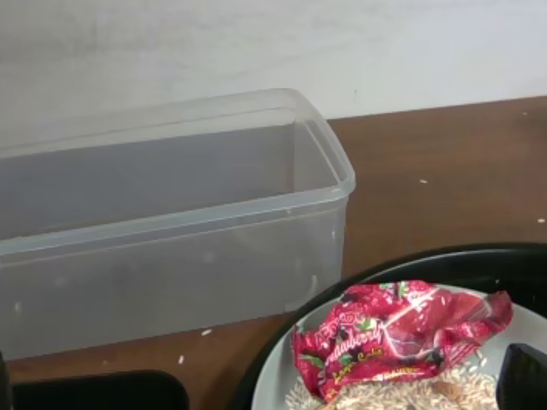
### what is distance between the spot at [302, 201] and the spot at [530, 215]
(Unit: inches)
9.3

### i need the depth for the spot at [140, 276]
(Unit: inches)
11.8

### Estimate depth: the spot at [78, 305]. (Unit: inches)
12.1

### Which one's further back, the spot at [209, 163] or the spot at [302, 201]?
spot at [209, 163]

